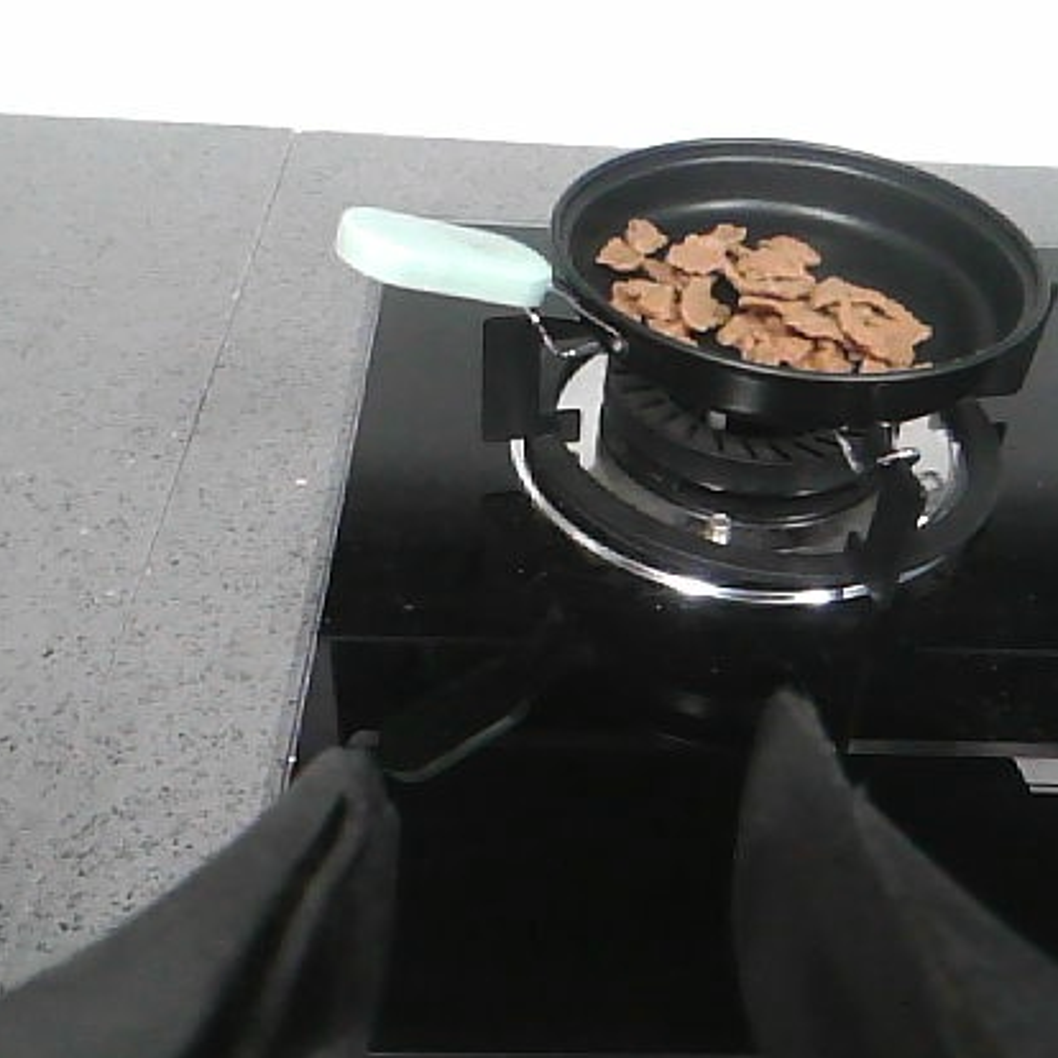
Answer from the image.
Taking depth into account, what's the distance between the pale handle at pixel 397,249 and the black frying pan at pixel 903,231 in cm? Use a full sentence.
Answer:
The black frying pan at pixel 903,231 lies at a distance from the pale handle at pixel 397,249 of about 21.0 cm.
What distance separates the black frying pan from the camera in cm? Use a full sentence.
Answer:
The black frying pan lies at roughly 46.3 cm from the camera.
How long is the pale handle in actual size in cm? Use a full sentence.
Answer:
The real-world length of the pale handle comes to approximately 6.2 cm.
